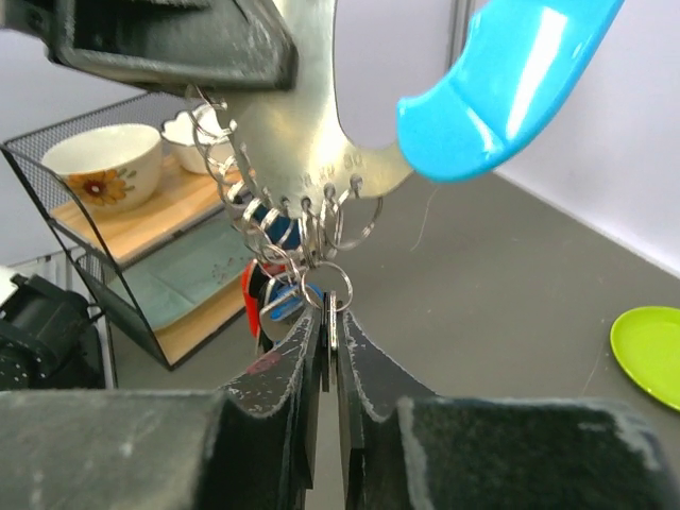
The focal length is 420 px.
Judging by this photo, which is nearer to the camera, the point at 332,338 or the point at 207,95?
the point at 332,338

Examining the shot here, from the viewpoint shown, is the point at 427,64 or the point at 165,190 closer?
the point at 165,190

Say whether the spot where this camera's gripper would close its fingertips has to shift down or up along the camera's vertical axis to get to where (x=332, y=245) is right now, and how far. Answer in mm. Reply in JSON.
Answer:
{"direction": "up", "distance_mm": 24}

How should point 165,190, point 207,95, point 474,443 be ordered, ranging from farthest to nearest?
point 165,190, point 207,95, point 474,443

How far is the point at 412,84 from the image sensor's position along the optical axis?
821 mm

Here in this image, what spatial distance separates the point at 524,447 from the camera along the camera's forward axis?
0.105ft

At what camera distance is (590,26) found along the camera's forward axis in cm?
8.0

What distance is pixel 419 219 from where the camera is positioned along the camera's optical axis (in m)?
0.701

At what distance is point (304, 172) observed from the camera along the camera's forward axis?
0.429 ft

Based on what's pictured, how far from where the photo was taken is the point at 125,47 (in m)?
0.149

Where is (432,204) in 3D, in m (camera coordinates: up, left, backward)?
(0.095, -0.164, -0.734)

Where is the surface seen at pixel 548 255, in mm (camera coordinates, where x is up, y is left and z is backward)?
(4, -310, -615)

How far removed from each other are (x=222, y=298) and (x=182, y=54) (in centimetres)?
44.4

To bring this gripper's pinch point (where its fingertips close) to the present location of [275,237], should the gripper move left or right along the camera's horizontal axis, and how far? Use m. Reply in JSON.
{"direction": "left", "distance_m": 0.019}

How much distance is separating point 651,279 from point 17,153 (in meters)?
0.764

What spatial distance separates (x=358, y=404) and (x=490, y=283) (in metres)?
0.543

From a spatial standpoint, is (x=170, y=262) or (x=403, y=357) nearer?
(x=403, y=357)

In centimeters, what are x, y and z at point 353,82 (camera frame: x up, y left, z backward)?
(32.2, -2.4, -75.8)

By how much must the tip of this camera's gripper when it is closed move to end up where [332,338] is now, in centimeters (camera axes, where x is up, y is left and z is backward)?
(-0.5, -0.1, 1.9)

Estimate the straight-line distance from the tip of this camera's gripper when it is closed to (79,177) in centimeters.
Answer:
35.3

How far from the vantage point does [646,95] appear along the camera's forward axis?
556 mm

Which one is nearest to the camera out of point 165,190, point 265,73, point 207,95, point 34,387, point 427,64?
point 265,73

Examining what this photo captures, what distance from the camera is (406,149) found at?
0.105 metres

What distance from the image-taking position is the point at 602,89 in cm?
60.4

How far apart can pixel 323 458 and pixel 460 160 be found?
377 millimetres

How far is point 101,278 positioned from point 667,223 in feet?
2.487

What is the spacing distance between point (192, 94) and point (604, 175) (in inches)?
26.80
